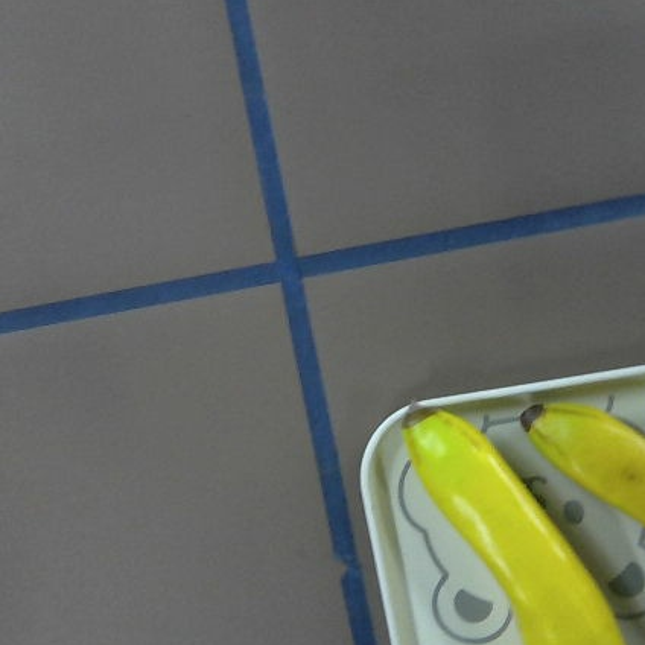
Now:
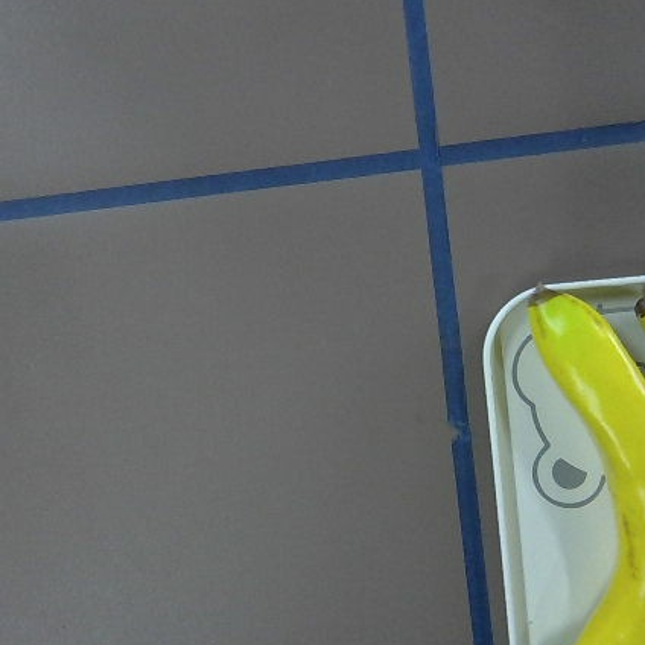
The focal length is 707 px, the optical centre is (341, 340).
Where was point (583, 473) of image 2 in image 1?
[488, 604]
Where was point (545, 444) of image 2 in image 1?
[443, 575]
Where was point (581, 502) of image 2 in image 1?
[490, 637]
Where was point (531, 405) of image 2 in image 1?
[423, 531]
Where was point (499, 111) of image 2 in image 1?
[359, 216]
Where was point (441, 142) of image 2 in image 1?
[300, 253]
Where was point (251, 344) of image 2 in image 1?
[111, 487]
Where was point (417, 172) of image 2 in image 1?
[276, 286]
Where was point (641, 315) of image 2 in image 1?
[526, 429]
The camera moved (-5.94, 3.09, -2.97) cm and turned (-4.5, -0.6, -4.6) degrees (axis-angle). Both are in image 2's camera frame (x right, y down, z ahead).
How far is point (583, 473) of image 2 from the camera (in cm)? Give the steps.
In image 1: (488, 604)
Lens distortion: small
Without the rotation = (488, 604) rotated by (4.5, 0.6, 4.6) degrees = (473, 554)
Shift in x = 473 - 583 = -110 px
Pixels from centre = 473 - 341 = 132 px
Depth = (focal length * move right - pixels from centre * move ahead) / shift = (707 * (-5.94) - 132 * (-2.97)) / (-110) = (-4199.58 - (-392.04)) / (-110) = -3807.54 / (-110) = 34.6 cm
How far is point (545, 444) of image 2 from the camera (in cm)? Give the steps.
In image 1: (443, 575)
Lens distortion: small
Without the rotation = (443, 575) rotated by (4.5, 0.6, 4.6) degrees = (432, 523)
Shift in x = 432 - 545 = -113 px
Pixels from centre = 432 - 341 = 91 px
Depth = (focal length * move right - pixels from centre * move ahead) / shift = (707 * (-5.94) - 91 * (-2.97)) / (-113) = (-4199.58 - (-270.27)) / (-113) = -3929.31 / (-113) = 34.8 cm
